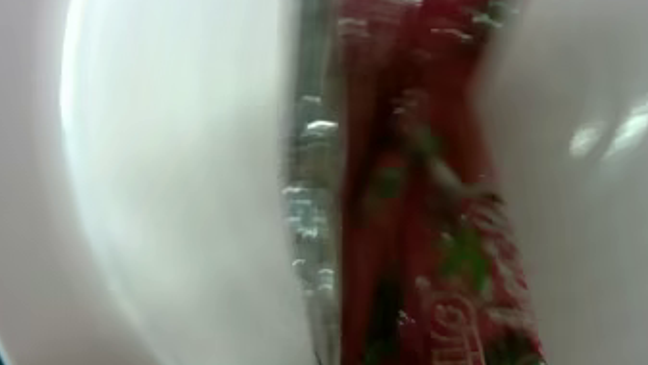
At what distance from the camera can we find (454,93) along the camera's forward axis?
0.357 ft

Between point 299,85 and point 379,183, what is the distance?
0.023m

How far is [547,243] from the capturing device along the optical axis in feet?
0.350

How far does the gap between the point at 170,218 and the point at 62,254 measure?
0.022 meters

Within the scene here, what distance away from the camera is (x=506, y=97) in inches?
4.28

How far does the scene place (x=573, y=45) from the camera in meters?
0.105

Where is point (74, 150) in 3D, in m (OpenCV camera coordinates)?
(-0.049, -0.006, 0.123)

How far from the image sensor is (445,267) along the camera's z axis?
10.3cm

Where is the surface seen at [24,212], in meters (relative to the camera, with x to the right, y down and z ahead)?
(-0.056, 0.006, 0.117)

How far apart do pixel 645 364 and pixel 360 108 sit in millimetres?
65

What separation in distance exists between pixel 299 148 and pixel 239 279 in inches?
1.09

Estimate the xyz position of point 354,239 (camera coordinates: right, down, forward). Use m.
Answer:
(0.005, 0.010, 0.104)

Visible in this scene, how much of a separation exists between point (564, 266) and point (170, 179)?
73 millimetres

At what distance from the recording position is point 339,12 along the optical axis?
0.105 meters

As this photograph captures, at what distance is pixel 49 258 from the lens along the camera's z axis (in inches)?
4.65

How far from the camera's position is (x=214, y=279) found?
0.118m

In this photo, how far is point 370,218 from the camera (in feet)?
0.344

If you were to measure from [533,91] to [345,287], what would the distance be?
47 millimetres
